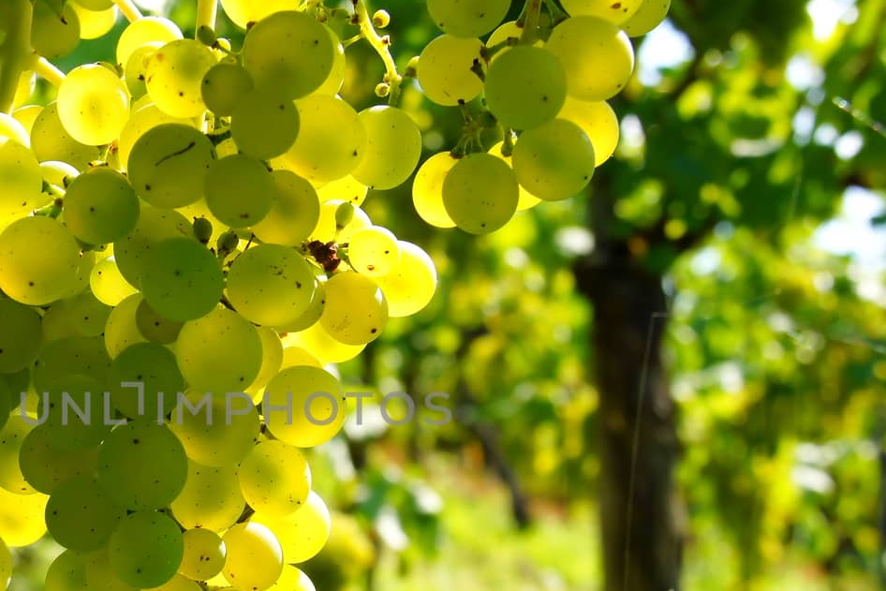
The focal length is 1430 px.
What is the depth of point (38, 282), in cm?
23.9
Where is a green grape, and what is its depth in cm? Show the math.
Location: (288, 54)
Endpoints: (244, 67), (333, 39)
Apparent span = sqrt((333 - 244)^2 + (67 - 39)^2) = 93 px
True span: about 1.5 cm
Depth = focal length * true span / apparent span = 1430 * 1.5 / 93 = 23.1 cm
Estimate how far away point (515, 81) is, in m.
0.234
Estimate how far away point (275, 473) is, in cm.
25.1
